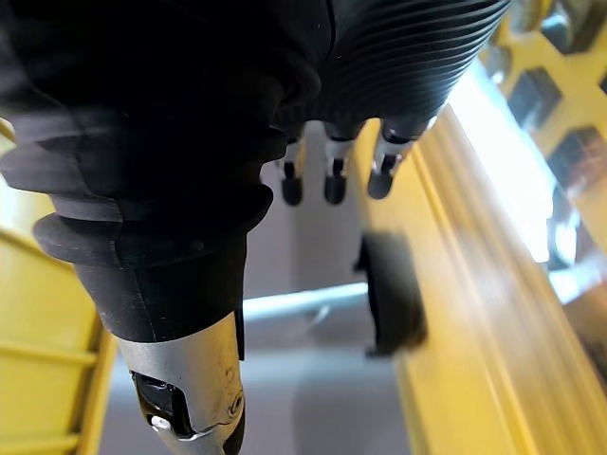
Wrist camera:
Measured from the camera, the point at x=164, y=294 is 2.4 inches away.
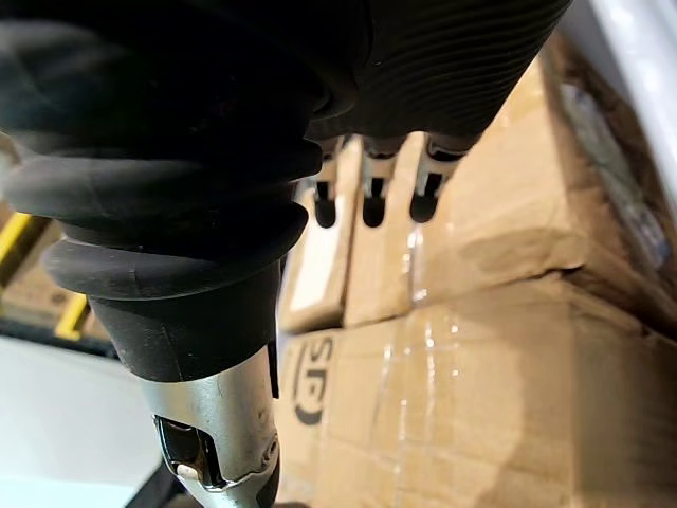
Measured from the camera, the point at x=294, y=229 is 2.5 inches away.
